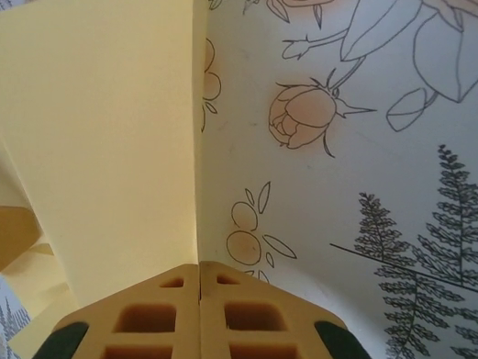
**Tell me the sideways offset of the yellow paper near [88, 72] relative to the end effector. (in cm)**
3.5 cm to the left

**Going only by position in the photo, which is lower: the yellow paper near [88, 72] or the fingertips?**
the fingertips

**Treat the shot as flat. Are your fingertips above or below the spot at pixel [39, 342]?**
above

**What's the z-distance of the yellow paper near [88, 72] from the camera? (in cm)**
11.5 cm

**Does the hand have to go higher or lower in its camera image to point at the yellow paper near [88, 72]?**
up

